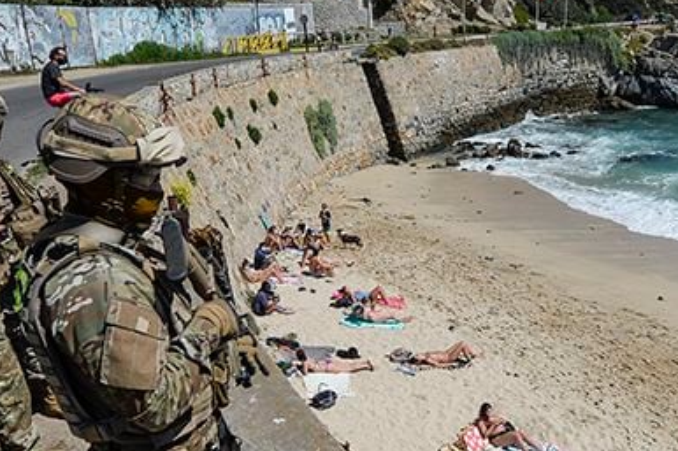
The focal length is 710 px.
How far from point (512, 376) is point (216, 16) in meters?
35.3

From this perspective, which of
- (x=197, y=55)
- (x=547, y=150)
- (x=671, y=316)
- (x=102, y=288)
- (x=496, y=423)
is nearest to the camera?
(x=102, y=288)

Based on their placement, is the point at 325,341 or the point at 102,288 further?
the point at 325,341

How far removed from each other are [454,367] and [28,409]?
7391 mm

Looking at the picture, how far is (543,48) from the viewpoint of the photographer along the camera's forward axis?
4267 centimetres

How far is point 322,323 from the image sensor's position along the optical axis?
41.1 feet

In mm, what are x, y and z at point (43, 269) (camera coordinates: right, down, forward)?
(-1003, 159, 2417)

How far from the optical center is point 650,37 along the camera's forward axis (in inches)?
2073

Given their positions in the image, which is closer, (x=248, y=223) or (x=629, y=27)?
(x=248, y=223)

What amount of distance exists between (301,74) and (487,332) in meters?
14.5

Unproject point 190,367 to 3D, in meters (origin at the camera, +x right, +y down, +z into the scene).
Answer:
(-0.54, 0.52, 2.52)

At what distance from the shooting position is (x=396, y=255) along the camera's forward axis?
17.0 m

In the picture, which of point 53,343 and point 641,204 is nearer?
point 53,343

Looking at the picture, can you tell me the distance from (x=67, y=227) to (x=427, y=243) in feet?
52.7

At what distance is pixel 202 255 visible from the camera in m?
3.39

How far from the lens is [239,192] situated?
659 inches

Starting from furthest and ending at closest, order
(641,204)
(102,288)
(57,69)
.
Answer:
(641,204), (57,69), (102,288)

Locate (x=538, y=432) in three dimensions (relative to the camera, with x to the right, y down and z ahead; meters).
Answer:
(2.63, 2.75, 9.13)

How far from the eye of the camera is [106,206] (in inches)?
101

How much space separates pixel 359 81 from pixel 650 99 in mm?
25568

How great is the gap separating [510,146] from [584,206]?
9.00m

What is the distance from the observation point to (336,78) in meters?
27.4

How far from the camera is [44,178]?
6.61 m
